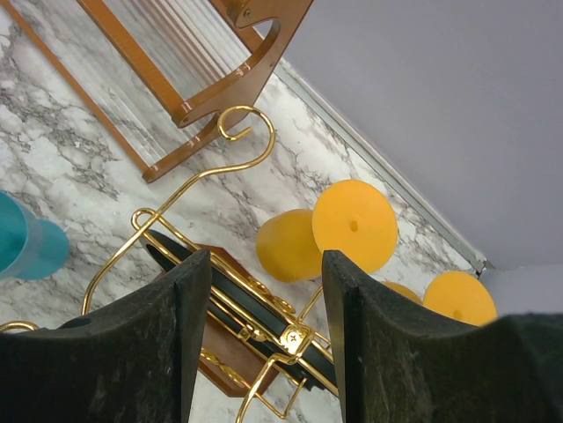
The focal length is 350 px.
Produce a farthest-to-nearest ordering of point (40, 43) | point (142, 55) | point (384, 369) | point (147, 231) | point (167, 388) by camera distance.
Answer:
1. point (40, 43)
2. point (142, 55)
3. point (147, 231)
4. point (167, 388)
5. point (384, 369)

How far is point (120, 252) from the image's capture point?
0.226m

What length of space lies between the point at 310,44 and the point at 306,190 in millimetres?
233

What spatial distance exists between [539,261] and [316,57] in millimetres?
524

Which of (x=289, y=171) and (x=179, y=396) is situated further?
(x=289, y=171)

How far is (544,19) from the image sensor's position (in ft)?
1.145

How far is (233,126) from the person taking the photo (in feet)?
1.788

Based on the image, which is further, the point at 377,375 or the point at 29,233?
the point at 29,233

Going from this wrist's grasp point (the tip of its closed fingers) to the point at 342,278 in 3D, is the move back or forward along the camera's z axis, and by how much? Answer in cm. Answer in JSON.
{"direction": "back", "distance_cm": 4.3}

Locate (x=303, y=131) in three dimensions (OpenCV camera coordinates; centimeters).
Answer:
(3.5, -13.8, 58.9)

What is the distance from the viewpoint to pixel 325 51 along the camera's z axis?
0.545m

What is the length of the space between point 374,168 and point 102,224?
1.473 ft

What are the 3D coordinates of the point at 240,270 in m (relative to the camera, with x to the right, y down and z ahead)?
(-0.061, 0.082, 0.495)

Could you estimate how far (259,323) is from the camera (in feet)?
0.716

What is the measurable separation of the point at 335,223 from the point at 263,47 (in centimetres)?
20.5

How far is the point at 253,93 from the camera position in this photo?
0.463m

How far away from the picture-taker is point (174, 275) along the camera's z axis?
0.364 ft

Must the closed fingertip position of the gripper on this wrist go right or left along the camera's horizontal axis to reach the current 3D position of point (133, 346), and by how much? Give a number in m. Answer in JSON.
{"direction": "left", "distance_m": 0.023}

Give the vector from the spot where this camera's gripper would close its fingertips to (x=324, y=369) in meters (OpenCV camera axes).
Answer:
(0.033, 0.083, 0.073)

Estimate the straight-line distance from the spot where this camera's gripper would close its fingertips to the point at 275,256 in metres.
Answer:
0.210

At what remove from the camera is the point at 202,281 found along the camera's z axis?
12.9cm

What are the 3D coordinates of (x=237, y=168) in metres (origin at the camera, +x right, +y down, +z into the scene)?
(-0.035, -0.033, 0.261)

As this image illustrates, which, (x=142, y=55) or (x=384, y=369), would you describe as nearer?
(x=384, y=369)

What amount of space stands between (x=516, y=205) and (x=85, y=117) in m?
0.656

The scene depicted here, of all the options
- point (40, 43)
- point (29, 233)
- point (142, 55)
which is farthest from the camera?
point (40, 43)

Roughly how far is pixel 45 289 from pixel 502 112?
62.0 cm

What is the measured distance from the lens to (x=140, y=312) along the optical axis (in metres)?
0.081
